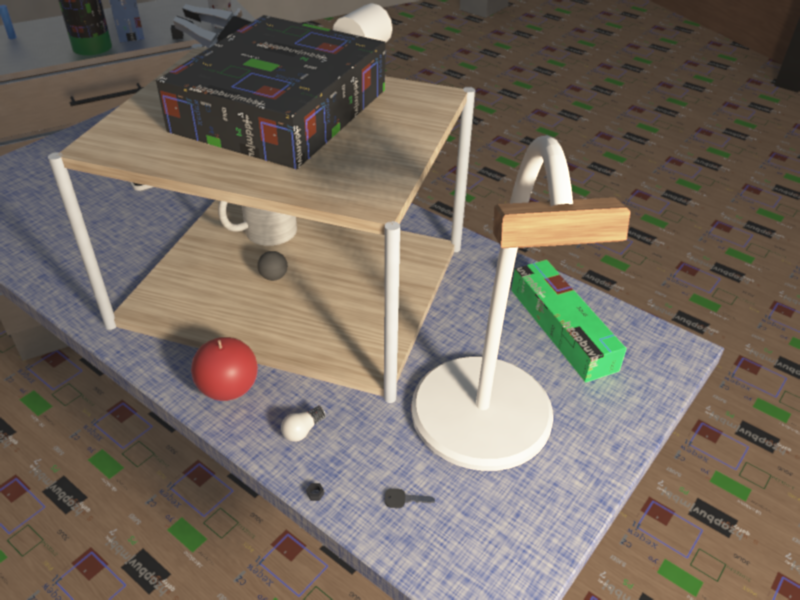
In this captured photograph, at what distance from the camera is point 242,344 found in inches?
33.25

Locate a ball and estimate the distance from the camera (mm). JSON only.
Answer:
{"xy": [272, 265], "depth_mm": 973}

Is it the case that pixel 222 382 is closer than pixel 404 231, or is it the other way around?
pixel 222 382

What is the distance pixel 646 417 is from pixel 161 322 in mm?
594

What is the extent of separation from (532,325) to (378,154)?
31.6 cm

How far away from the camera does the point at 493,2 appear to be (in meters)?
3.728

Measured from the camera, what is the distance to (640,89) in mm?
3181

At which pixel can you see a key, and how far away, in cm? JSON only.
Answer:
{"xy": [402, 498], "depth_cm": 76.4}

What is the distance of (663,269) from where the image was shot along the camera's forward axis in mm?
2279

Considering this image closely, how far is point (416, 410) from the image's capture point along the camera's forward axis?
2.730 feet

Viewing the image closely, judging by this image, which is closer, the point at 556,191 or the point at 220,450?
the point at 556,191

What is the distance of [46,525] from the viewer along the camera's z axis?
5.234 ft

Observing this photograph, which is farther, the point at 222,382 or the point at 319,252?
the point at 319,252

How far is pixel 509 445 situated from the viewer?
0.798 metres

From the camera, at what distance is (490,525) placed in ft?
2.449

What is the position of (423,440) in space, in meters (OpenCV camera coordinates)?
(0.026, 0.153, 0.814)

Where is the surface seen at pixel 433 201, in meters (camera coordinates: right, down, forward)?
(0.113, -0.333, 2.528)

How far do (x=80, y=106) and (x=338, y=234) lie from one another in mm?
980

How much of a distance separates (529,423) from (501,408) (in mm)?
35
